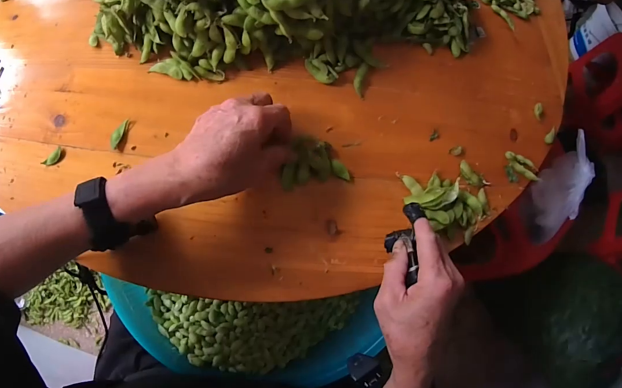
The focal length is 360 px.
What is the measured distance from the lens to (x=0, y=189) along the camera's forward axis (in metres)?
0.301

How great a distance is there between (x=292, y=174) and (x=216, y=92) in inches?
4.86

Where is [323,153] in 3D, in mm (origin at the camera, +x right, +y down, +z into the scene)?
(13, -41, 361)

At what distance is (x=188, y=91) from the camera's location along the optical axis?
361 mm

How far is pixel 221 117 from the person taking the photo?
28.2cm

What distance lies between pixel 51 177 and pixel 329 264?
1.035 feet

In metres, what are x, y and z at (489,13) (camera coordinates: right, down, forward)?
(0.295, -0.253, 0.452)

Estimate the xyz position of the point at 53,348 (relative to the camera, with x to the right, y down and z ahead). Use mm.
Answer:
(-781, 564, 863)

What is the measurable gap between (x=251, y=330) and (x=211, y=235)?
0.159 metres

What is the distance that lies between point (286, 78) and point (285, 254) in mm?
191

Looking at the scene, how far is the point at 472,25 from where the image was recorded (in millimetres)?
436

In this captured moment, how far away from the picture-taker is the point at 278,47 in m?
0.369

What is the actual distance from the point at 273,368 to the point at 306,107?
0.323 metres

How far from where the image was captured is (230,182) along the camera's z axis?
276 mm

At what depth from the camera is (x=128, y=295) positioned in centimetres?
40.2

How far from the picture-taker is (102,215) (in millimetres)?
233

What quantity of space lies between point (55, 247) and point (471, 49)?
52.6 centimetres

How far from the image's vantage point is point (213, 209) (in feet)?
1.130
